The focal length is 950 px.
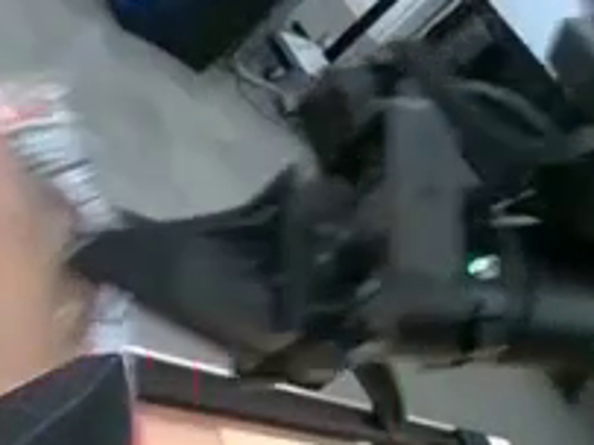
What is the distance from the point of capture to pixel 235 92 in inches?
159.44

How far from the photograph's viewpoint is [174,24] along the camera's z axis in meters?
3.629

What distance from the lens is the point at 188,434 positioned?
2.062 ft

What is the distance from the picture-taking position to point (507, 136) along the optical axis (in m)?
0.276

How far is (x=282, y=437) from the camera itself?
0.718 metres

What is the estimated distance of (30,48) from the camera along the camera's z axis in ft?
9.358

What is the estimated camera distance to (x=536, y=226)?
0.282m

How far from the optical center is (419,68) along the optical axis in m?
0.279

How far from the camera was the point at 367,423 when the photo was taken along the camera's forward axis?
82.2 centimetres
